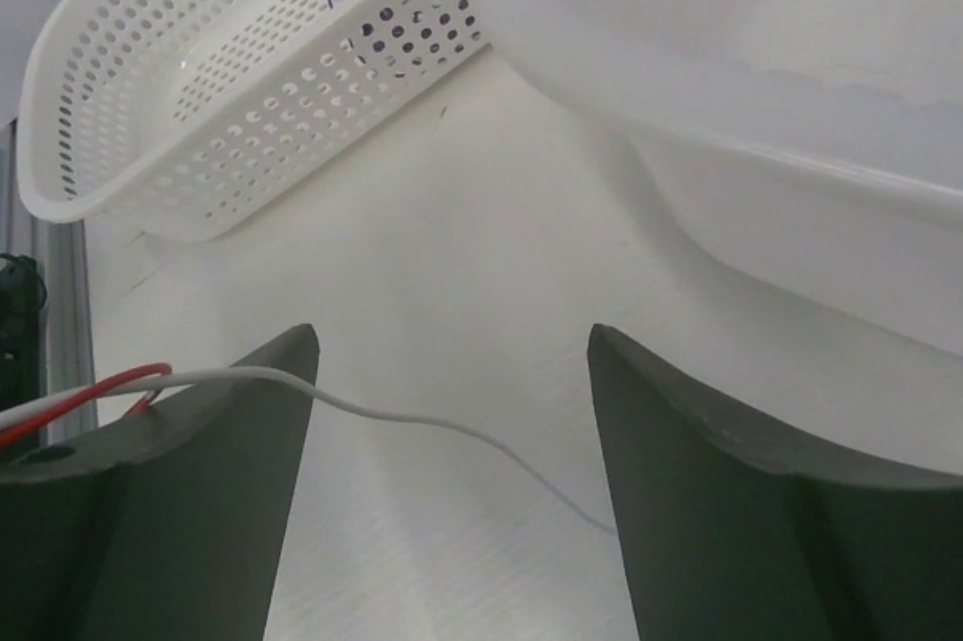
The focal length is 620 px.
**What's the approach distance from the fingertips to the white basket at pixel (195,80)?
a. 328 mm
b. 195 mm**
a. 328 mm

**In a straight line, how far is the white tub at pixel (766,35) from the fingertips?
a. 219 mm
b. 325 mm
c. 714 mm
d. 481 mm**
a. 219 mm

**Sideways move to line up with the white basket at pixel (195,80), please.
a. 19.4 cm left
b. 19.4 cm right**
a. 19.4 cm left

